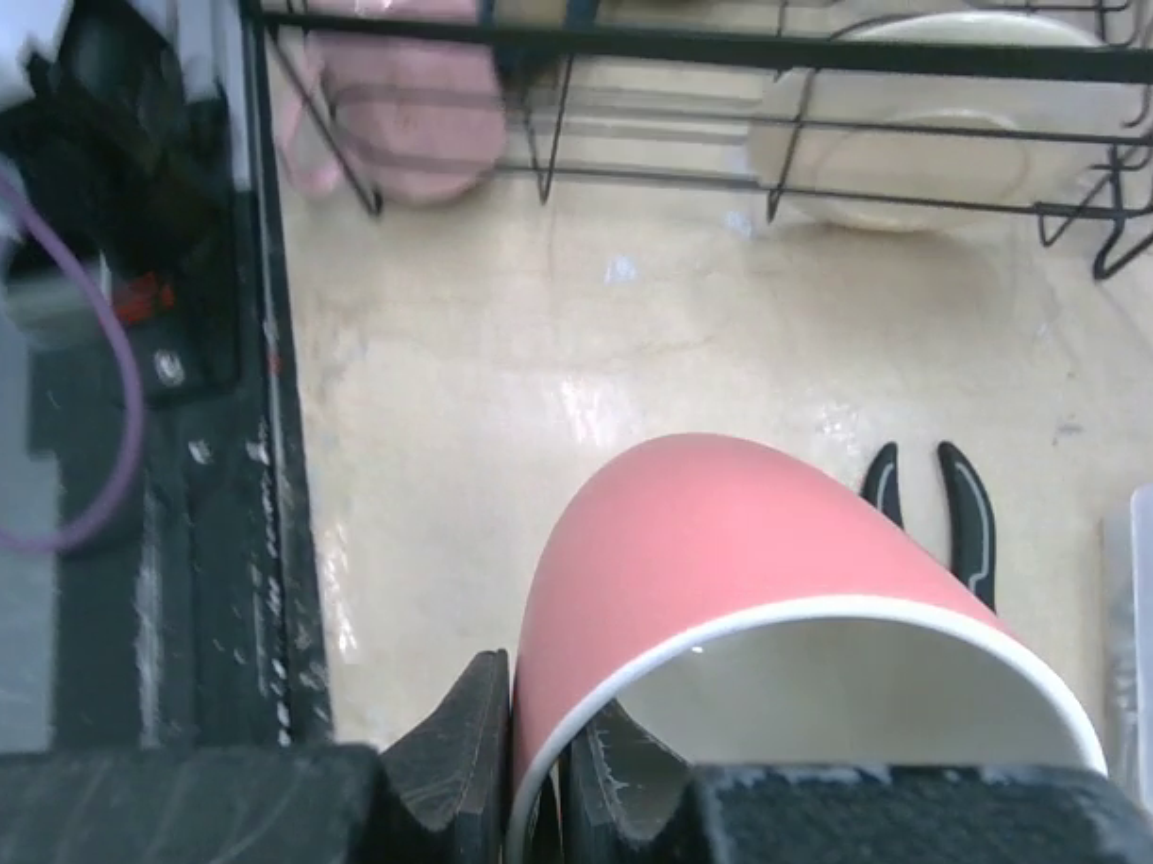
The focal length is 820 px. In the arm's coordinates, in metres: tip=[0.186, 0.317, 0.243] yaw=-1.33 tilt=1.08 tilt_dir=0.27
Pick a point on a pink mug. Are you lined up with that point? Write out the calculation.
Pink mug: pixel (738, 608)
Going straight down, the gripper lands at: (537, 664)
Error right in the image ≈ 0.026 m
Error up in the image ≈ 0.001 m
Image right, in the arm's axes = (cos(yaw), sin(yaw)) = (cos(-1.33), sin(-1.33)) = (0.238, -0.971)
Image up, in the arm's axes = (-sin(yaw), cos(yaw)) = (0.971, 0.238)
Move = error right × image right + error up × image up = 0.026 × (0.238, -0.971) + 0.001 × (0.971, 0.238) = (0.007, -0.025) m
Target = tip + move = (0.186, 0.317) + (0.007, -0.025) = (0.193, 0.292) m
Length of the move = √(0.007² + (-0.025)²) = 0.026 m
Lined up (within 0.02 m)? 0.026 ≥ 0.02, so no
